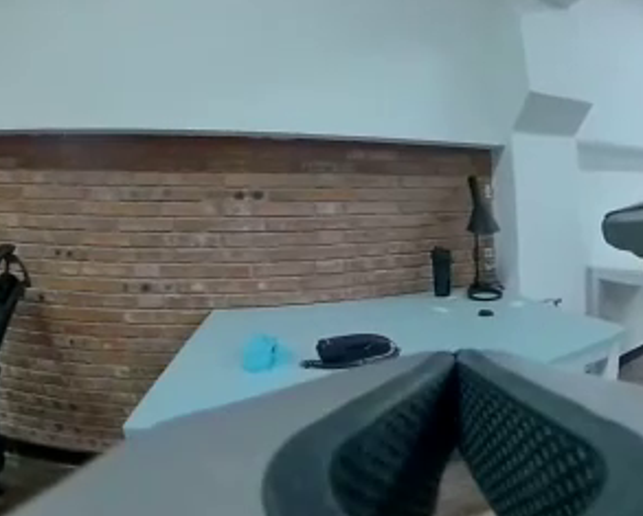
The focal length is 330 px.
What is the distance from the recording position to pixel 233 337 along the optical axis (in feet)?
3.449

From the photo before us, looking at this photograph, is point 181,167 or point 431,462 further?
point 181,167

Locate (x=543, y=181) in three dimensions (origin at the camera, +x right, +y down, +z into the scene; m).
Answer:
(0.961, -0.317, 1.210)

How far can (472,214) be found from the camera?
1.217 metres

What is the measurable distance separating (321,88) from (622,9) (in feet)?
7.460

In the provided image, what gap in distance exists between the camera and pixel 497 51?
1154 millimetres

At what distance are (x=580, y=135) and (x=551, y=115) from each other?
0.411 m

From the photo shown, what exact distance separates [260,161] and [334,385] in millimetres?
1302

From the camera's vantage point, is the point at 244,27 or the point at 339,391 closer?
the point at 339,391

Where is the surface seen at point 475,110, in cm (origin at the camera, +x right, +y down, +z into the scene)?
(62.8, -62.6, 121.3)

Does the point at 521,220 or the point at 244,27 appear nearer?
the point at 244,27

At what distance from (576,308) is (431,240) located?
2.571ft

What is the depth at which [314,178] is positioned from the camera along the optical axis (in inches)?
52.57

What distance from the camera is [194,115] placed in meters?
1.147

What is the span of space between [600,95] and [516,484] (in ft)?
7.109

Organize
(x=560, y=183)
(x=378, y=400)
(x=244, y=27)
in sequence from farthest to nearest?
1. (x=560, y=183)
2. (x=244, y=27)
3. (x=378, y=400)

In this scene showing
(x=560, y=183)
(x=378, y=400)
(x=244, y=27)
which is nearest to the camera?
(x=378, y=400)

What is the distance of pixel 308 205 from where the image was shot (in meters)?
1.347

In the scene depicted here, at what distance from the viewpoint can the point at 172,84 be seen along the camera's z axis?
112.6 centimetres

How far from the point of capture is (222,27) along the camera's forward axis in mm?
1106

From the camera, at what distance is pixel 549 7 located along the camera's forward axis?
97.3 centimetres

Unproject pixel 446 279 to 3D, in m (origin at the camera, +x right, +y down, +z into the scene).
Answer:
(0.491, 0.102, 1.291)

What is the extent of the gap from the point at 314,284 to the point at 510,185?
0.929 meters
